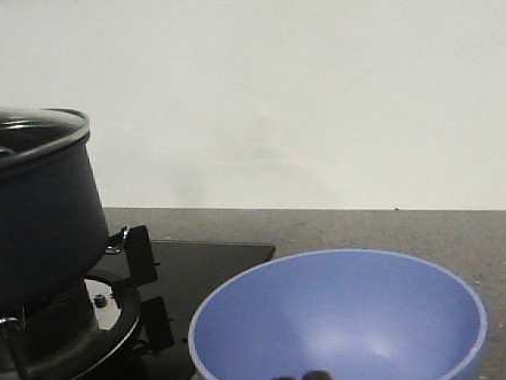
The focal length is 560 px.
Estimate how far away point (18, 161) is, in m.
0.31
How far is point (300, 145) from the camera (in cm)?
58.5
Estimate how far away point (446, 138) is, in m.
0.56
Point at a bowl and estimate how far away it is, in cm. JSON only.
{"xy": [386, 320], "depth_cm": 35.3}
